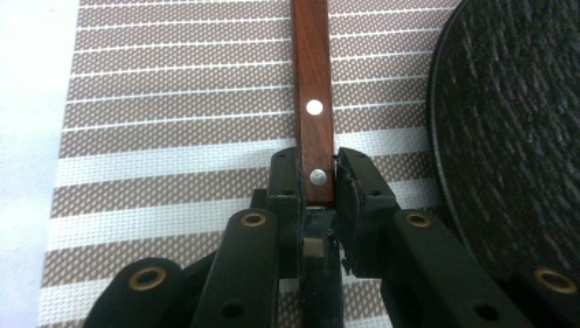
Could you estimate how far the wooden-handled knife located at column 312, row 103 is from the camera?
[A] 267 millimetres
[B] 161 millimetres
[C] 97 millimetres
C
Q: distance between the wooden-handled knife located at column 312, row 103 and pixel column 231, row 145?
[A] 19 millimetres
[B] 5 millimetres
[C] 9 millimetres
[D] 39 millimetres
D
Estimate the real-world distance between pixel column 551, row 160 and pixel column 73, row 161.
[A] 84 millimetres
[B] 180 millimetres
B
